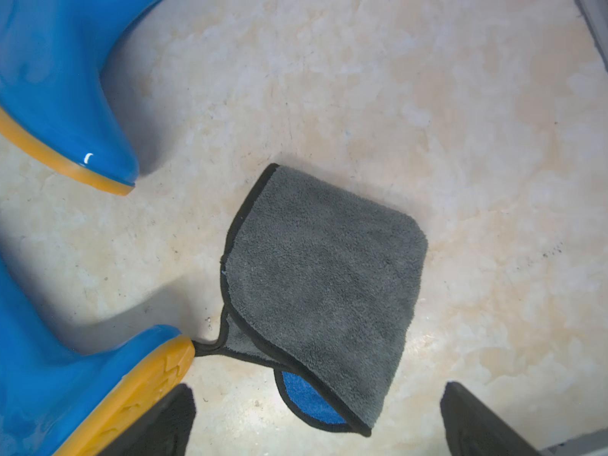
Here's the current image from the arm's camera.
(1) Tell me the distance between the point at <583, 99> and the point at <73, 114>. [centimetres] Roughly is fine. Leave out the unit.
Solution: 38
(2) Which of the point at <583, 99> and the point at <43, 248> is at the front, depth-wise?
Solution: point at <583, 99>
(3) At what distance from the camera does the point at <376, 113> appear? [centimetres] Roughly is fine. Leave out the unit.
Solution: 22
(4) What distance separates the point at <258, 35> from the camera? [centimetres] Roughly is fine. Leave out the unit.
Solution: 24
(5) Find the depth of the point at <483, 216>. [centimetres] Roughly is fine. Leave out the unit.
Solution: 20
